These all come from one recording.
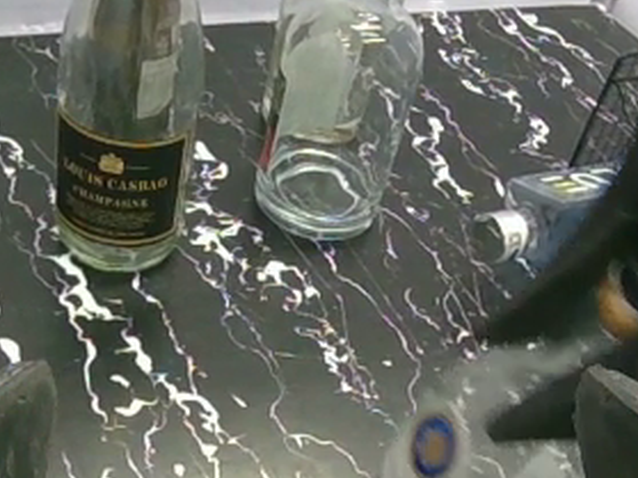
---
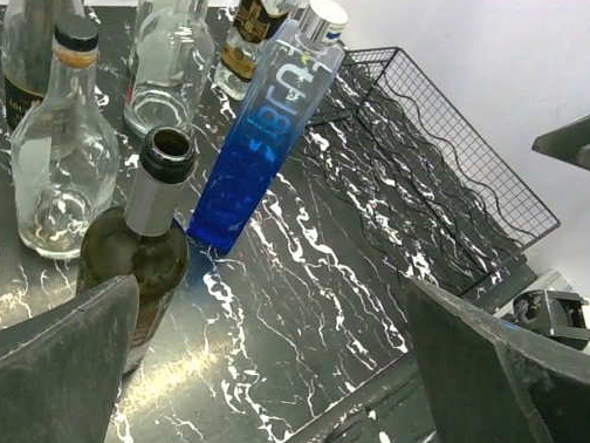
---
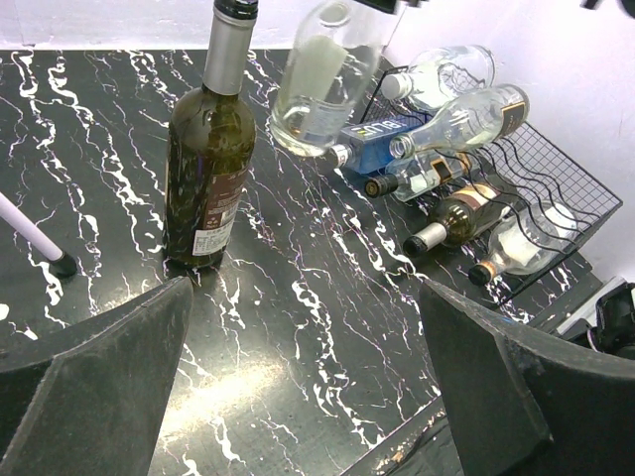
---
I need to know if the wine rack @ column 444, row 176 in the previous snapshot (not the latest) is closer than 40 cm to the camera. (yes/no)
No
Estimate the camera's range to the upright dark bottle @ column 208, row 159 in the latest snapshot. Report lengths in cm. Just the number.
31.9
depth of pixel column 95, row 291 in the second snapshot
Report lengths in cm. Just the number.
12.2
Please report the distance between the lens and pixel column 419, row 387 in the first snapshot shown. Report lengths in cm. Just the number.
55.8
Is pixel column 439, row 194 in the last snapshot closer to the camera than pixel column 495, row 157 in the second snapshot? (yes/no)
Yes
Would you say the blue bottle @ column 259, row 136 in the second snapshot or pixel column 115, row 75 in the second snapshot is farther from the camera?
pixel column 115, row 75 in the second snapshot
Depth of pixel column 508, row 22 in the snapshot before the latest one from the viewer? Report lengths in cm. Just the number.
78.9
